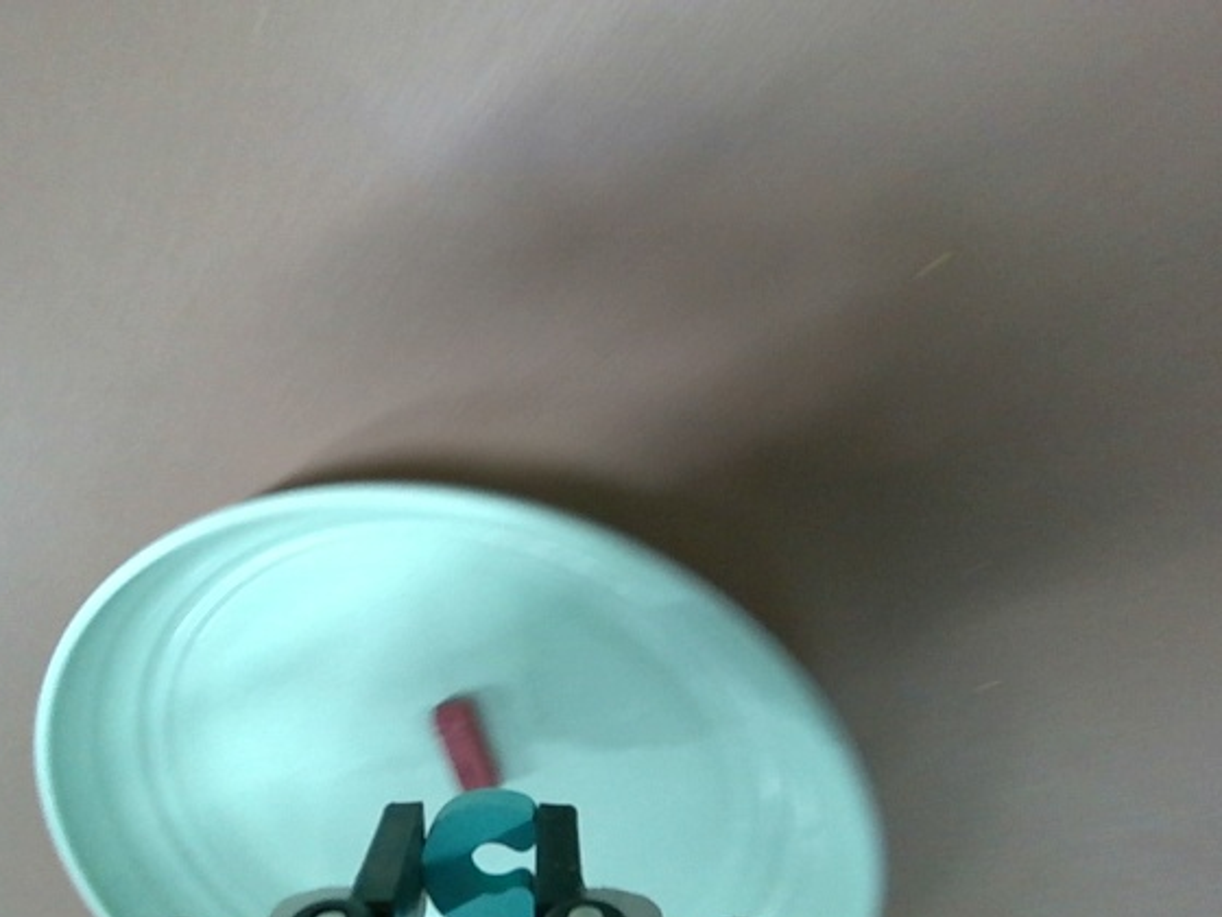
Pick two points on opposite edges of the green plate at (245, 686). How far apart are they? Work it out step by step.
Actual size: about 17.5 cm
Edges: (39, 702), (846, 739)
Size in the image = sqrt((846 - 39)^2 + (739 - 702)^2) = 808 px
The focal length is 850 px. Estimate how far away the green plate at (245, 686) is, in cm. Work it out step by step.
Distance = focal length * actual size / size in the image = 850 * 17.5 / 808 = 18.4 cm
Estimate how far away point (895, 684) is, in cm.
18.4
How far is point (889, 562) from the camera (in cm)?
17.2
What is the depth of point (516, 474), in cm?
17.5
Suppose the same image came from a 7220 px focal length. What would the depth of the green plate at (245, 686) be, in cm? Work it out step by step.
Distance = focal length * actual size / size in the image = 7220 * 17.5 / 808 = 156.4 cm
